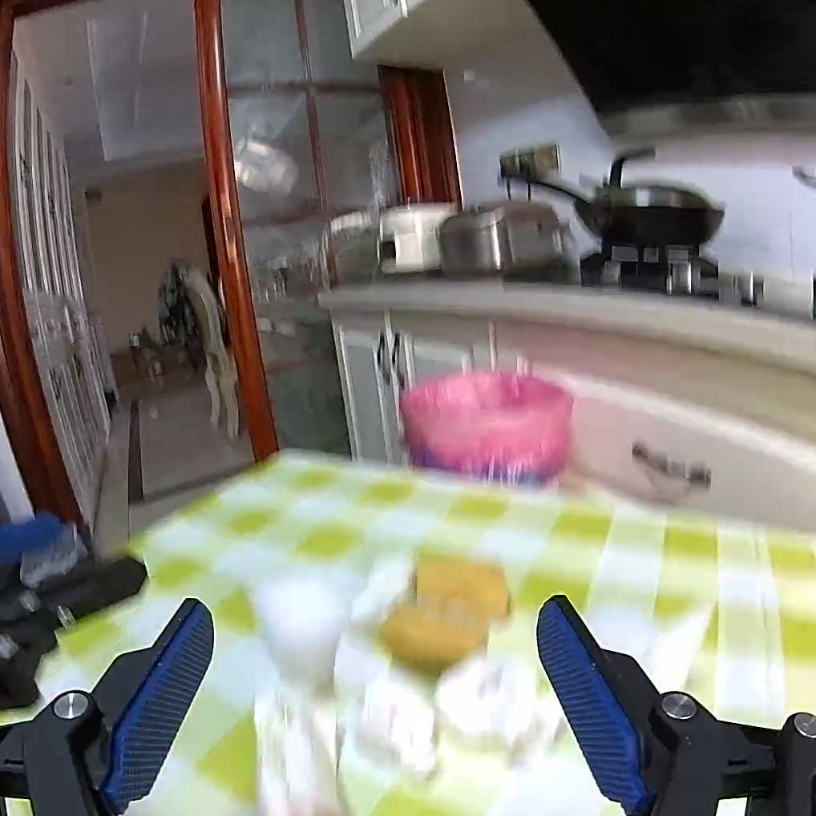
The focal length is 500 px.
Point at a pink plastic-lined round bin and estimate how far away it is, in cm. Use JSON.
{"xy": [502, 427], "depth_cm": 56.8}
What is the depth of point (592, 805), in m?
0.20
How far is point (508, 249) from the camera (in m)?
1.09
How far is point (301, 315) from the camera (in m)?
1.61
